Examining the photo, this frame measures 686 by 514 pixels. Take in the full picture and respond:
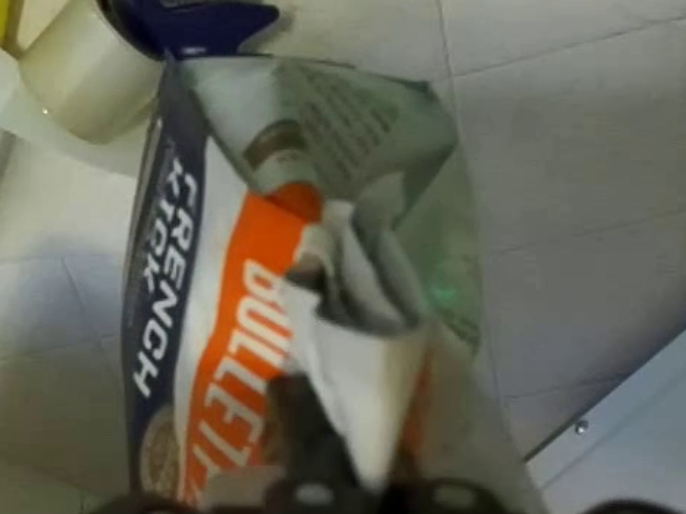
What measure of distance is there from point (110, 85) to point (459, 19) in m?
0.165

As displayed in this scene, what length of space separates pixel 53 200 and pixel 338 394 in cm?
42.9

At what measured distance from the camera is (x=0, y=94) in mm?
457

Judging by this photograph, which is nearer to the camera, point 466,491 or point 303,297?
point 466,491

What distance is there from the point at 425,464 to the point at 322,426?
15 millimetres

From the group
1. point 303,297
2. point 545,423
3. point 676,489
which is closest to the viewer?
point 303,297

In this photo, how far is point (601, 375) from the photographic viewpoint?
26.10 inches

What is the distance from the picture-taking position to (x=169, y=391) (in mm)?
195

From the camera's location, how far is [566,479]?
645mm

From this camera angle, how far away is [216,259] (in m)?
0.182

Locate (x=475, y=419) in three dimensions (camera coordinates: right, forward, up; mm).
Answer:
(19, 162, -24)

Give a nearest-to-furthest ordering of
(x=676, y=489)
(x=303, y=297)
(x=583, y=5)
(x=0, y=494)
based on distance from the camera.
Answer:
1. (x=303, y=297)
2. (x=583, y=5)
3. (x=676, y=489)
4. (x=0, y=494)

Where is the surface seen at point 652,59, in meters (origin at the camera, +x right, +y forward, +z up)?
(0.139, 0.550, 0.090)

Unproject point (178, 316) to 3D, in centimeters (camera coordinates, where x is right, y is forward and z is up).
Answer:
(-3.0, 19.3, -1.1)

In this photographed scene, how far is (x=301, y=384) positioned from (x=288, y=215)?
0.087 ft

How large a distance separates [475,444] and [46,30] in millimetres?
374

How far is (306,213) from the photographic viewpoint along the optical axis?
17.1cm

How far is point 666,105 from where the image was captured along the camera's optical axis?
56.6 centimetres

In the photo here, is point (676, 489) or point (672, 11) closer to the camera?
point (672, 11)

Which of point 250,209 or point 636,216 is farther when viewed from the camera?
point 636,216

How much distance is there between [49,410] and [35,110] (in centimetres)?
23.5

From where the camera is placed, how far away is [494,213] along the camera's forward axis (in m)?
0.591

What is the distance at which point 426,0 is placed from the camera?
1.704 feet
